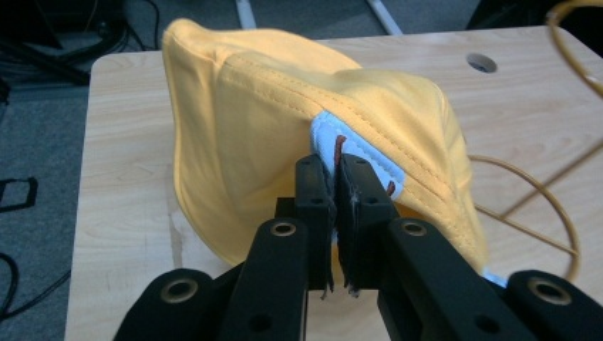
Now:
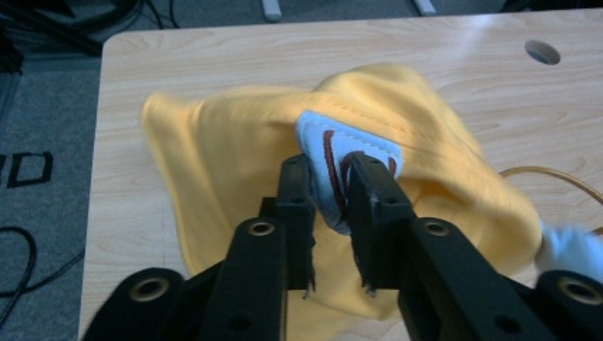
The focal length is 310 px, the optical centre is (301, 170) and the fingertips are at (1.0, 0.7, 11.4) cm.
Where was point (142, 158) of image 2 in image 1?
[128, 158]
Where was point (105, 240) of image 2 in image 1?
[93, 228]
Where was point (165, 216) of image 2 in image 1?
[148, 206]
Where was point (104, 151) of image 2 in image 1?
[92, 153]
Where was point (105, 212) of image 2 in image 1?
[93, 204]
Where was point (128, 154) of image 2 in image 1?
[115, 155]
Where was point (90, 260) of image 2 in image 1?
[79, 245]
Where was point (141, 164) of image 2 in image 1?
[127, 162]
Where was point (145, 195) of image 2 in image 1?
[130, 188]
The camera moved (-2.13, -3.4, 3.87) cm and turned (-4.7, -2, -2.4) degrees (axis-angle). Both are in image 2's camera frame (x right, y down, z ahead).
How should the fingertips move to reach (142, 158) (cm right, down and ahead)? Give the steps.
In image 1: (128, 158)
Lens distortion: small
With the camera's turn undone = (128, 158) rotated by (4.7, 2, 2.4) degrees = (142, 126)
Parallax in y = 126 - 158 = -32 px
Pixels from centre = 126 - 170 = -44 px
Depth = (focal length * move down - pixels from centre * move ahead) / parallax = (310 * (-3.4) - (-44) * 3.87) / (-32) = (-1054 - (-170.28)) / (-32) = -883.72 / (-32) = 27.6 cm
Right of the camera = (x - centre x) * depth / focal length = (142 - 301) * 27.6 / 310 = -14.2 cm
Down from the camera = (y - centre y) * depth / focal length = (158 - 170) * 27.6 / 310 = -1.1 cm
From the fingertips = (right, down, depth) - fingertips = (-14.2, -1.1, 27.6) - (1.0, 0.7, 11.4) = (-15.2, -1.8, 16.2) cm
Between the fingers? no
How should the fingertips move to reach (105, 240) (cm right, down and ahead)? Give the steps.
In image 1: (93, 228)
Lens distortion: small
With the camera's turn undone = (93, 228) rotated by (4.7, 2, 2.4) degrees = (109, 193)
Parallax in y = 193 - 240 = -47 px
Pixels from centre = 193 - 170 = 23 px
Depth = (focal length * move down - pixels from centre * move ahead) / parallax = (310 * (-3.4) - 23 * 3.87) / (-47) = (-1054 - 89.01) / (-47) = -1143.01 / (-47) = 24.3 cm
Right of the camera = (x - centre x) * depth / focal length = (105 - 301) * 24.3 / 310 = -15.4 cm
Down from the camera = (y - centre y) * depth / focal length = (240 - 170) * 24.3 / 310 = 5.5 cm
From the fingertips = (right, down, depth) - fingertips = (-15.4, 5.5, 24.3) - (1.0, 0.7, 11.4) = (-16.4, 4.8, 12.9) cm
Between the fingers? no
